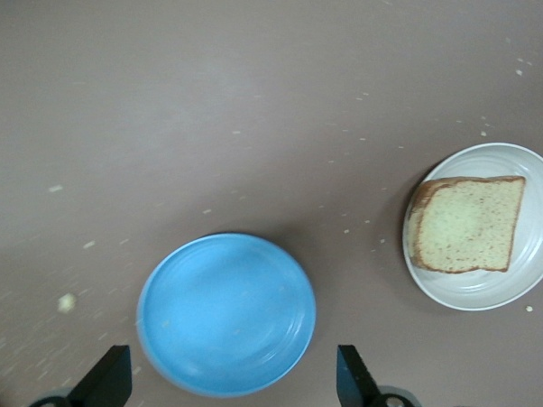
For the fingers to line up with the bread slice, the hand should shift 24 centimetres right.
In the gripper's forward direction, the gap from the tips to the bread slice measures 22 centimetres.
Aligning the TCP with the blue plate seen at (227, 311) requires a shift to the left.
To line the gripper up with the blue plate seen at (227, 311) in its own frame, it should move 3 centimetres left and 7 centimetres down.
